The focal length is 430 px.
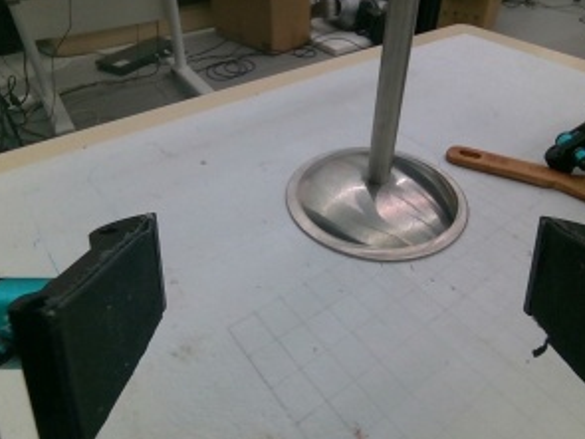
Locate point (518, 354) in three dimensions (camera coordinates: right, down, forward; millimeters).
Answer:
(133, 80, 251)

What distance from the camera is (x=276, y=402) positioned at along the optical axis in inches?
9.11

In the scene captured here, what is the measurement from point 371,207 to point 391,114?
77 mm

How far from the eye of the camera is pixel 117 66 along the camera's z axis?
2082 mm

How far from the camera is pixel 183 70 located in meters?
1.979

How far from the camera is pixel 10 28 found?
2238 millimetres

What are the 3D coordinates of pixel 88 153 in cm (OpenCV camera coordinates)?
(-19.7, -6.3, 41.6)

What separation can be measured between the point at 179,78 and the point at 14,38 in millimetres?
1018

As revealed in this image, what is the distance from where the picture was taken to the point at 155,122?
463mm

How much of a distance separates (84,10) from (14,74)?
651mm

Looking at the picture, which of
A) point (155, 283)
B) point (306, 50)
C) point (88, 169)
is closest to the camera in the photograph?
point (155, 283)

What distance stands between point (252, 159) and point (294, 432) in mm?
253

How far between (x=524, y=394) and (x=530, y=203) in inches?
7.13

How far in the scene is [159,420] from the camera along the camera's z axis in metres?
0.225

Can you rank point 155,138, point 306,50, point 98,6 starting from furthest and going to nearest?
point 306,50 > point 98,6 > point 155,138

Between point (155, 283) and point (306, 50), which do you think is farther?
point (306, 50)

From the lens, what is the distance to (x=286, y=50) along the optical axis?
233.2 cm

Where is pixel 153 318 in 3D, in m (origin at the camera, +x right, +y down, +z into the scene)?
(-0.029, 0.021, 0.091)

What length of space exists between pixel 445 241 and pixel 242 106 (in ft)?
0.924

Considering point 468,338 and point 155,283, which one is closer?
point 155,283

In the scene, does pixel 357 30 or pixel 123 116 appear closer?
pixel 123 116

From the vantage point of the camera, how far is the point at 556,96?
0.512 metres

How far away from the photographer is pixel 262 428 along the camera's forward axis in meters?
0.221
